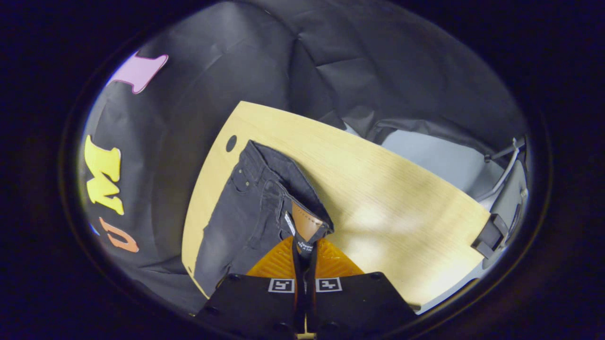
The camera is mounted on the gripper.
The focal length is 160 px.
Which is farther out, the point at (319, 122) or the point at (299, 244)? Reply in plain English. The point at (319, 122).
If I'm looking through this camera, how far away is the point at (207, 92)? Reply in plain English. 37.1 centimetres.
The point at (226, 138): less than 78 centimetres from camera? yes
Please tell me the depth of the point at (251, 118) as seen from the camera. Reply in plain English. Roughly 38.5 centimetres.
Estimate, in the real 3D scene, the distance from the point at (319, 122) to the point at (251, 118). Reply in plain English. That's roughly 22.8 centimetres.
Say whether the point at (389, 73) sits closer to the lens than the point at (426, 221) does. no
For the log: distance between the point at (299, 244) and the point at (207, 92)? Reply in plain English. About 56.8 centimetres, straight-line.
